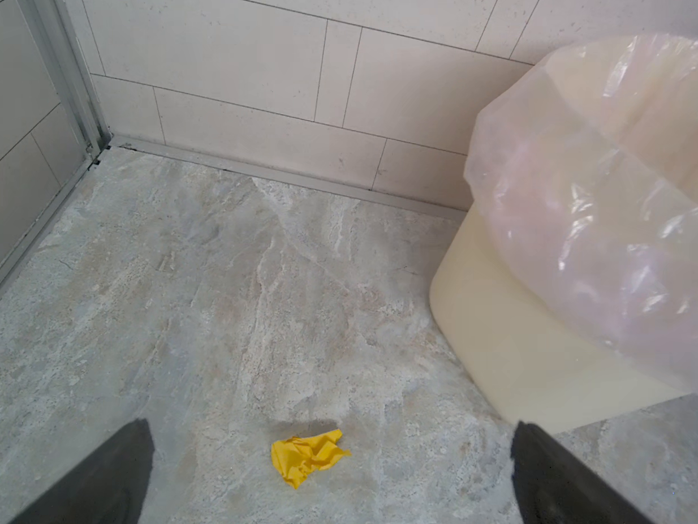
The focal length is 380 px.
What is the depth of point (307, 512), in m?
0.303
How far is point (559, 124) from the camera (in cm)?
22.3
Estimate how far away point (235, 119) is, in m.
0.505
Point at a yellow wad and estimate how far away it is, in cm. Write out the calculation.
Location: (309, 452)
Opposite edges: (277, 470), (341, 431)
Apparent size = sqrt((341 - 277)^2 + (470 - 431)^2) = 75 px
Real size ≈ 6.0 cm
Distance from the camera = focal length * real size / apparent size = 380 * 6.0 / 75 = 30.4 cm
